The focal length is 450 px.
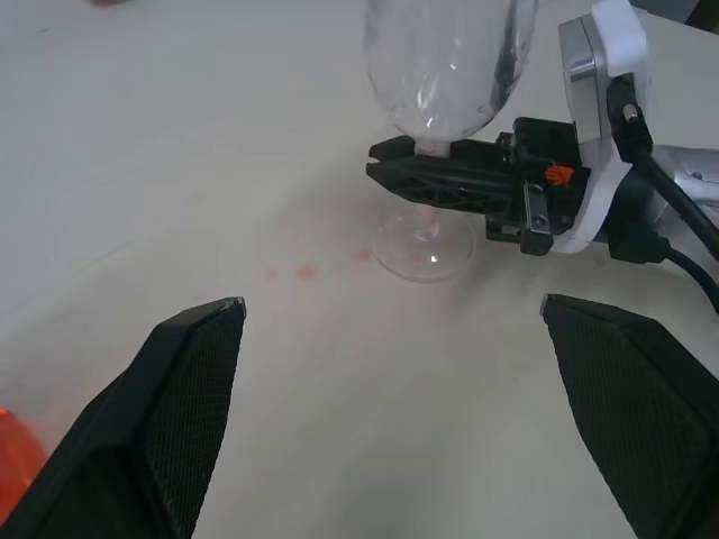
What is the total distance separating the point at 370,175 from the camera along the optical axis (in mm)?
233

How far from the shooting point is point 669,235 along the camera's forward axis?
20.6 cm

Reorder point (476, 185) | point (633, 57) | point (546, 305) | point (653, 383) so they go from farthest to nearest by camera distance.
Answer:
1. point (476, 185)
2. point (633, 57)
3. point (546, 305)
4. point (653, 383)

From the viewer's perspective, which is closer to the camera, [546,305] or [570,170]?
[546,305]

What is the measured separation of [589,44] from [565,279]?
146mm

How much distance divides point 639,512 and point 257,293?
208mm

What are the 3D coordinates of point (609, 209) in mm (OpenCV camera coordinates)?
(115, -28, 206)

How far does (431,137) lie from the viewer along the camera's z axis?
0.660ft

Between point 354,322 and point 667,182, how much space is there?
0.155 meters

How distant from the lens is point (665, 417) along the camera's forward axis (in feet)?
0.211

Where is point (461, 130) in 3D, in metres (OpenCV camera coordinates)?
(0.044, -0.061, 0.195)

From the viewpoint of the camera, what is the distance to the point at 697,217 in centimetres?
17.0

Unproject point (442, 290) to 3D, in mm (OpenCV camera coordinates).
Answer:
(47, 12, 262)

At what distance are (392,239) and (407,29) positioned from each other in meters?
0.134

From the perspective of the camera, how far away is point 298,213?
0.954 ft

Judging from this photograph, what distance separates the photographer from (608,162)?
184 mm

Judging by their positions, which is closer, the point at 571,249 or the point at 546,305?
the point at 546,305

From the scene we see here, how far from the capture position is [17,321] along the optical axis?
0.224 metres

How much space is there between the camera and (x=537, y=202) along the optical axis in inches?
7.92

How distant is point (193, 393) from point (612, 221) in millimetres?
206

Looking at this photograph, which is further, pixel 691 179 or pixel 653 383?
pixel 691 179

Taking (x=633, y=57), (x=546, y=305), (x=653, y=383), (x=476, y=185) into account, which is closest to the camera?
(x=653, y=383)
